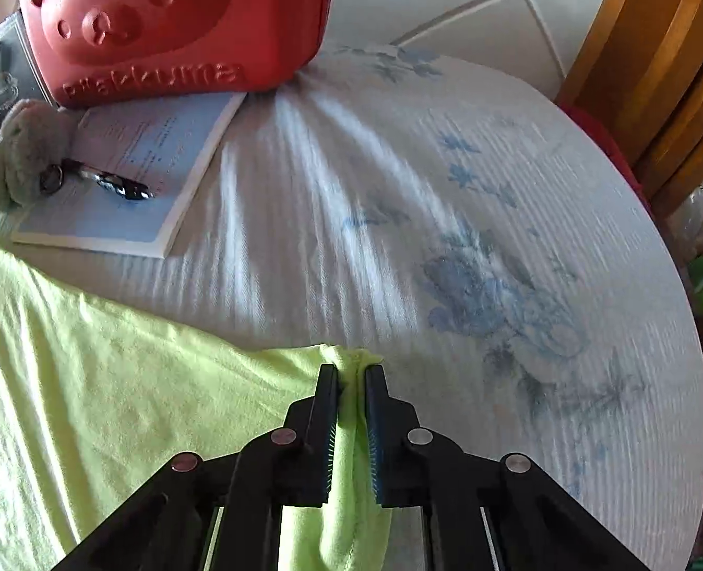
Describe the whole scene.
A two-fingered gripper is pinching the edge of a piece of lime-green fabric on a rounded table covered with a pale cloth with blue flowers. At the upper left are a red container with raised lettering, a booklet and a grey fuzzy object with a dark attachment. Part of a wooden chair shows at the upper right.

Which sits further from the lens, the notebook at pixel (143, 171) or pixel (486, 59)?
pixel (486, 59)

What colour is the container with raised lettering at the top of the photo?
The container is red.

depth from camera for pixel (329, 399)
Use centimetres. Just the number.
9.7

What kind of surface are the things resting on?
A table with a floral-patterned cloth

